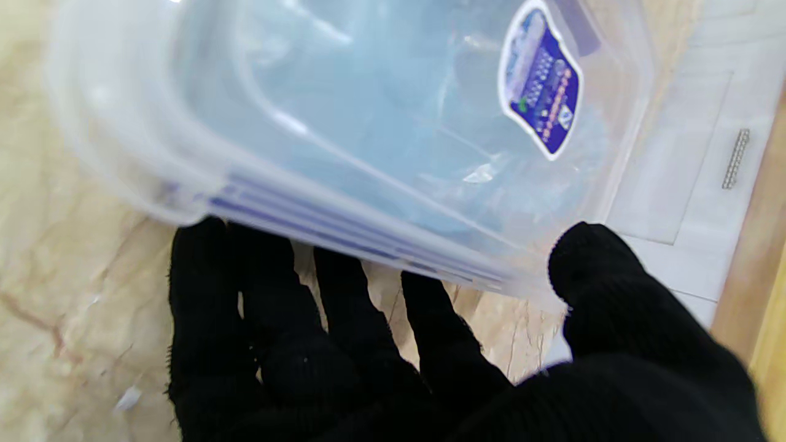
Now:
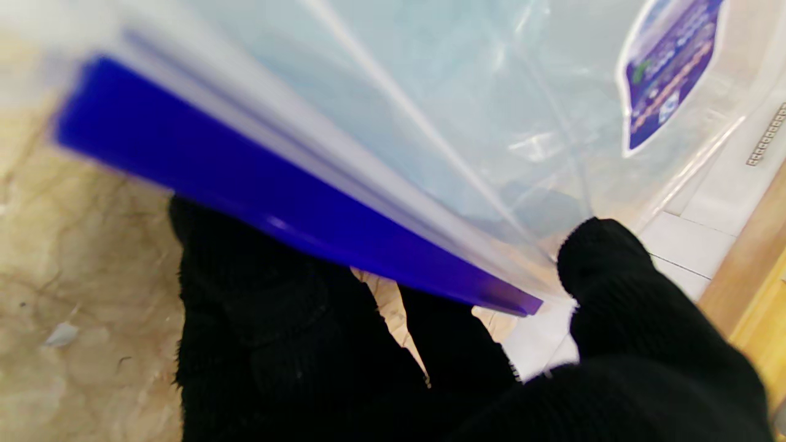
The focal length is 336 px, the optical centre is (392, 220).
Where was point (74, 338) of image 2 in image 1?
[137, 401]
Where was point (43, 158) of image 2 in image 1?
[128, 257]
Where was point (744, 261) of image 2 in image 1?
[745, 279]
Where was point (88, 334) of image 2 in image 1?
[148, 396]
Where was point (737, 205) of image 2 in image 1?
[724, 227]
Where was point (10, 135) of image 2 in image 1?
[108, 243]
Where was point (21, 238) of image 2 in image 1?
[108, 318]
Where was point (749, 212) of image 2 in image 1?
[737, 231]
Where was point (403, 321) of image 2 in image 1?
hidden
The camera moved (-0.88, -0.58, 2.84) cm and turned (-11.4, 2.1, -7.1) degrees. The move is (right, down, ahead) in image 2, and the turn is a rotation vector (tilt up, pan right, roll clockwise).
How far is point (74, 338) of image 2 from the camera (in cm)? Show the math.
In image 1: (137, 401)
Lens distortion: small
Without the rotation = (137, 401) rotated by (11.4, -2.1, 7.1) degrees = (121, 295)
Parallax in x = 121 - 74 = 47 px
Pixels from centre = 121 - 392 = -271 px
Depth = (focal length * move right - pixels from centre * move ahead) / parallax = (336 * (-0.88) - (-271) * 2.84) / 47 = (-295.68 - (-769.64)) / 47 = 473.96 / 47 = 10.1 cm
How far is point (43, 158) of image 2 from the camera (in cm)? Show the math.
In image 1: (128, 257)
Lens distortion: small
Without the rotation = (128, 257) rotated by (11.4, -2.1, 7.1) degrees = (107, 155)
Parallax in x = 107 - 43 = 64 px
Pixels from centre = 107 - 392 = -285 px
Depth = (focal length * move right - pixels from centre * move ahead) / parallax = (336 * (-0.88) - (-285) * 2.84) / 64 = (-295.68 - (-809.4)) / 64 = 513.72 / 64 = 8.0 cm
